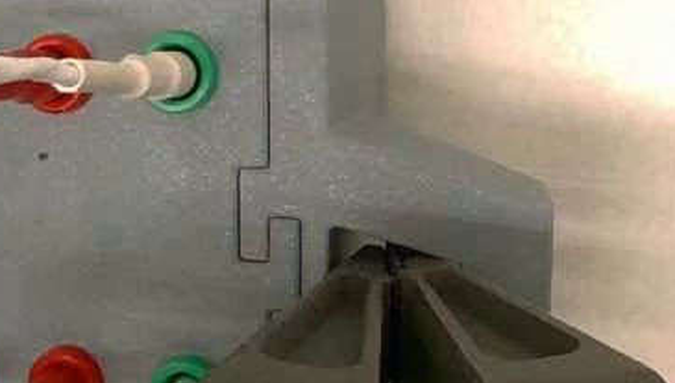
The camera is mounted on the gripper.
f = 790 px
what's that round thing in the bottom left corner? it's a red round plastic piece that looks like a button or socket.
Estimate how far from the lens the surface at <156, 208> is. 0.152 meters
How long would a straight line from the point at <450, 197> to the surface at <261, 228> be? 0.036 meters
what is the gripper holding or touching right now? maybe the grey plastic part at its tips
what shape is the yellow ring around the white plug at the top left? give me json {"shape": "round", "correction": "the ring is green, not yellow"}
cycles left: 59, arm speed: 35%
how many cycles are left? there are 59 cycles left.
